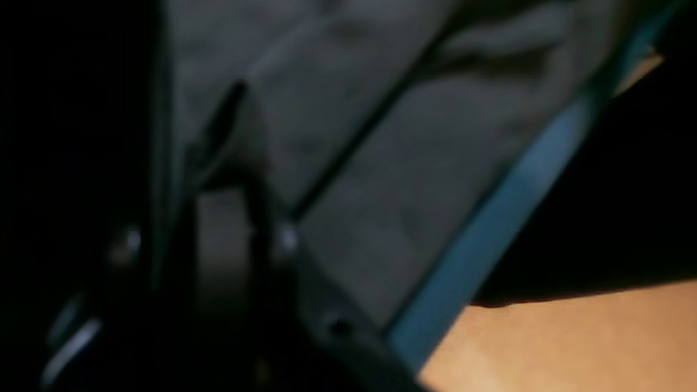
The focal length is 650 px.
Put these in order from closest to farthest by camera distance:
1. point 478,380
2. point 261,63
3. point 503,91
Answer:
point 261,63 → point 503,91 → point 478,380

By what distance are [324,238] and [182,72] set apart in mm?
67

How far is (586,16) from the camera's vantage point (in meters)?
0.27

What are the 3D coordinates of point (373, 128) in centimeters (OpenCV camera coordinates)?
(0.6, -2.1, 21.9)

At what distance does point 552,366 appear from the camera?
125.1cm

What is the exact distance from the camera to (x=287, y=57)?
203 millimetres

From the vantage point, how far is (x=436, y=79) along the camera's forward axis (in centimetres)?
23.3

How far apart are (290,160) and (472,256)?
78 millimetres

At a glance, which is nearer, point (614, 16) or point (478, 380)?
point (614, 16)

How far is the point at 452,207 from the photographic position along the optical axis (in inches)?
9.01

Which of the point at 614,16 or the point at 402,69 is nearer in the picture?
the point at 402,69

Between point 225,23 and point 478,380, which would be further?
point 478,380

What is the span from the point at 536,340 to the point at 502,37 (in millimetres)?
1082

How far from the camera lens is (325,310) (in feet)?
0.29

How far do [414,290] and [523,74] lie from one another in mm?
89

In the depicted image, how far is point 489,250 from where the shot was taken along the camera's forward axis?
247 mm

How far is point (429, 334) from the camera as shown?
0.23m

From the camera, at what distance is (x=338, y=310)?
9.0 cm

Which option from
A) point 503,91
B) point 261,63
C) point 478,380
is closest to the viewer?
point 261,63

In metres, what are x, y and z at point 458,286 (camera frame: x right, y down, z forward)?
(0.036, 0.032, 0.235)

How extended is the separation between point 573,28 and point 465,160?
0.07 meters

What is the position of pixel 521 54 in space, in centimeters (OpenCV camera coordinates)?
(5.6, -4.7, 25.1)

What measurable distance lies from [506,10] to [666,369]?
52.45 inches
